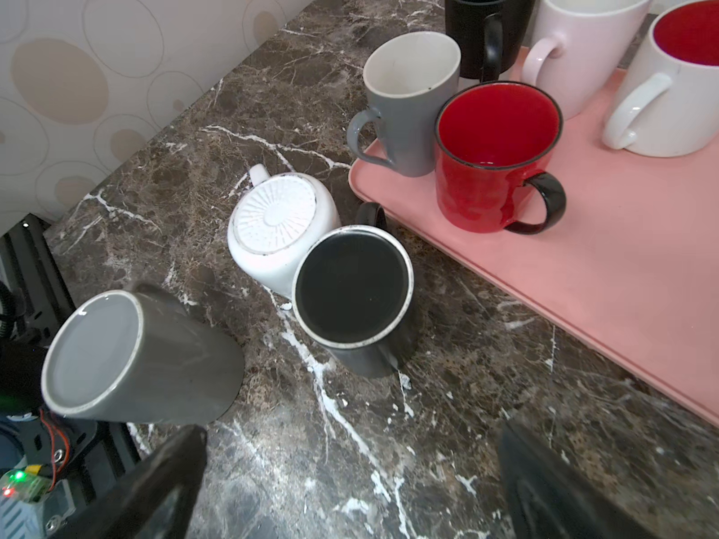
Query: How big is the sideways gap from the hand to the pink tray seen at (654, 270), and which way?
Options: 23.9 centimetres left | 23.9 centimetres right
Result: 23.9 centimetres right
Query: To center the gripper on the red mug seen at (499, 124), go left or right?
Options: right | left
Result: right
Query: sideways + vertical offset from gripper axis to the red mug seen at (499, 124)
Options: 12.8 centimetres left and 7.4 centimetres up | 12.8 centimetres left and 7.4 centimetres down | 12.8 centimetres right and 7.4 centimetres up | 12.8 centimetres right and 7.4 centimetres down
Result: 12.8 centimetres right and 7.4 centimetres up
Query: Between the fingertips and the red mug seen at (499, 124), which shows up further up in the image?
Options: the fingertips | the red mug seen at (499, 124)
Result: the red mug seen at (499, 124)
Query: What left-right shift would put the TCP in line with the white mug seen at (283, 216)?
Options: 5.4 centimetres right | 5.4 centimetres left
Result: 5.4 centimetres left
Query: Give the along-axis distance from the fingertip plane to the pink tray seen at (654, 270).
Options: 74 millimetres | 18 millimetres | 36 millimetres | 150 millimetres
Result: 150 millimetres
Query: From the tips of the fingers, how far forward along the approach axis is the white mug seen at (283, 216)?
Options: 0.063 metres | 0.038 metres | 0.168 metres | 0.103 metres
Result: 0.168 metres
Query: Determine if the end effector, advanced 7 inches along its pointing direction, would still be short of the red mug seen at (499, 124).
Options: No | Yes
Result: Yes
